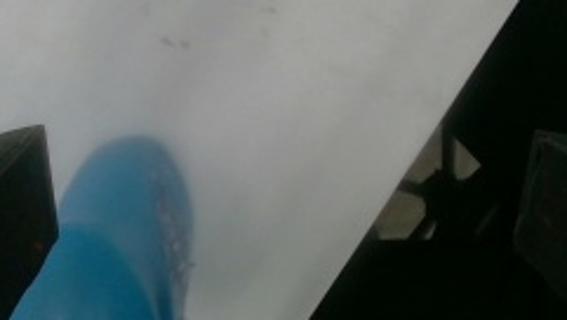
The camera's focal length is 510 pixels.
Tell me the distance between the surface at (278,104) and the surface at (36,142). 8.1 inches
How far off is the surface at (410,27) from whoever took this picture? 11.3 inches
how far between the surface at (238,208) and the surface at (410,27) 5.5 inches
